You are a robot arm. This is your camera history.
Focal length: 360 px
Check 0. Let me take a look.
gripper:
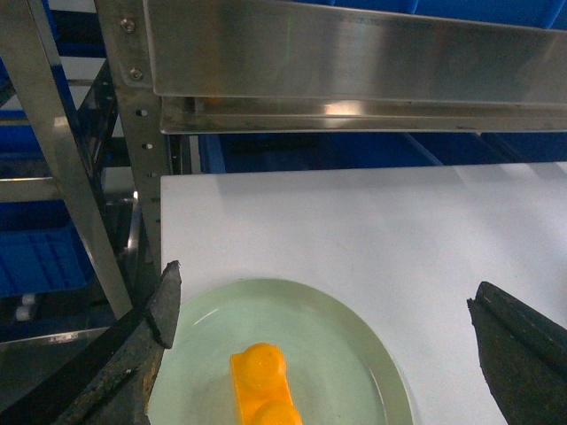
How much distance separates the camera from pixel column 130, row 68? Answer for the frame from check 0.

Its depth is about 14.1 inches.

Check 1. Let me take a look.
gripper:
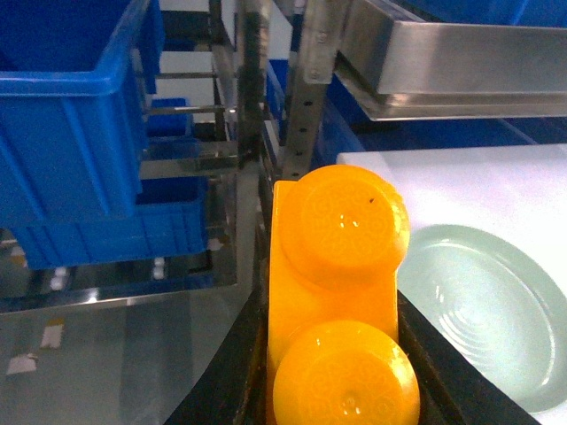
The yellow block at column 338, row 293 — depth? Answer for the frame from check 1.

Looks like 3.1 inches.

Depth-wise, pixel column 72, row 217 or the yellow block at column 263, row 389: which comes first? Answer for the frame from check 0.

It looks like the yellow block at column 263, row 389 is nearer.

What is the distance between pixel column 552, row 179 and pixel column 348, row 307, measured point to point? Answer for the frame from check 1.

approx 21.7 inches

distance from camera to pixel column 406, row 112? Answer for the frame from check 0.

Around 14.5 inches.

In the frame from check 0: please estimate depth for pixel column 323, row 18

Roughly 10.0 inches from the viewpoint.

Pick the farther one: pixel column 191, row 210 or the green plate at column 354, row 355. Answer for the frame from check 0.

Pixel column 191, row 210 lies farther out.

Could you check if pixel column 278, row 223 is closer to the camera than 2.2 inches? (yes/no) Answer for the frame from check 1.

No

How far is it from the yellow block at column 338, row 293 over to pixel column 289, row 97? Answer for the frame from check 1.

Around 19.2 inches, point to point.

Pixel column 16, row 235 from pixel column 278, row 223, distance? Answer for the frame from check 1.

33.8 inches or so.

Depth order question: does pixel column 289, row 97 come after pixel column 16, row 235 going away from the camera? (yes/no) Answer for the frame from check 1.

No

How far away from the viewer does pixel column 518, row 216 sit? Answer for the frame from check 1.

Close to 17.5 inches.

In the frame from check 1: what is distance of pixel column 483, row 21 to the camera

Pixel column 483, row 21 sits about 14.3 inches away.

